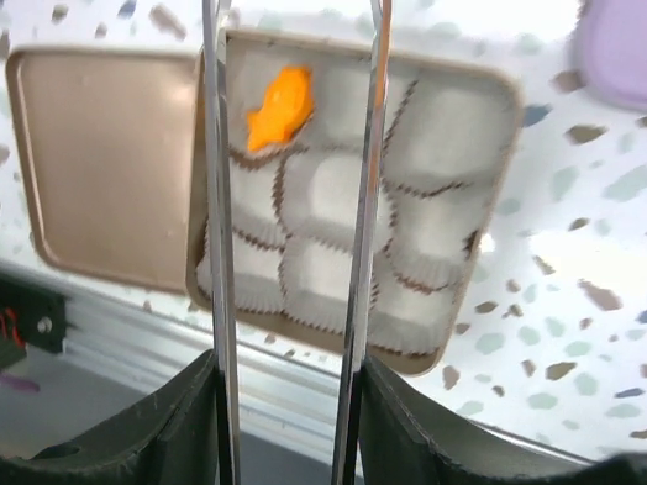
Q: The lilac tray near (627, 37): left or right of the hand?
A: That's right.
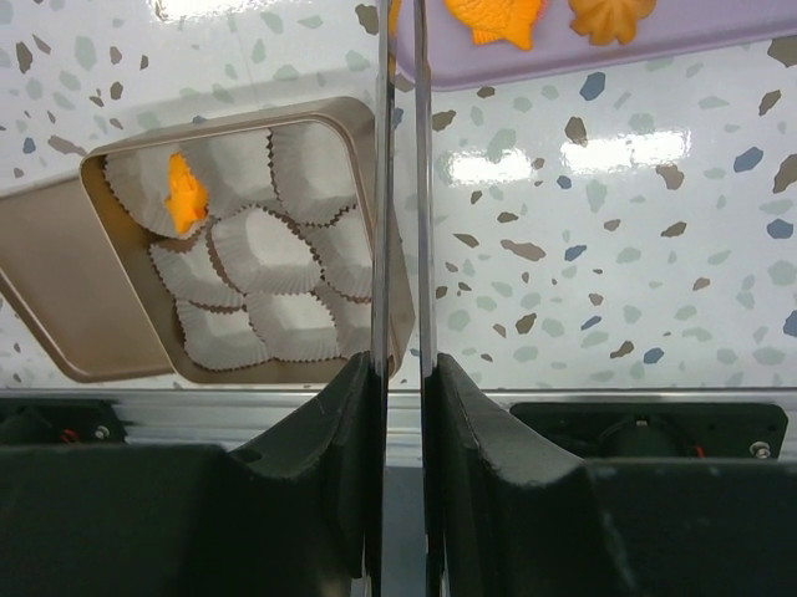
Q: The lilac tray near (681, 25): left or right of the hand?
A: That's right.
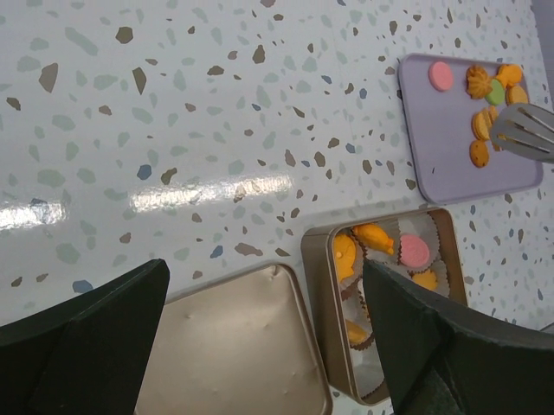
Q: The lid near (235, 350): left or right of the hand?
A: That's left.
